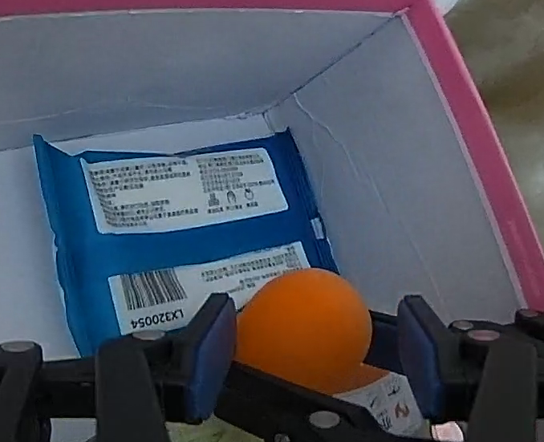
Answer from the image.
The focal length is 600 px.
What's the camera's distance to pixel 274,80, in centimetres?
23.9 centimetres
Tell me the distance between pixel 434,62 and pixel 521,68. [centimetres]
42.9 centimetres
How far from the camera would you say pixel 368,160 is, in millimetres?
243 millimetres
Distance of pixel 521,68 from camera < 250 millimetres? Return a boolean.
False
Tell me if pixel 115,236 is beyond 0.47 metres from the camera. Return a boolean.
False
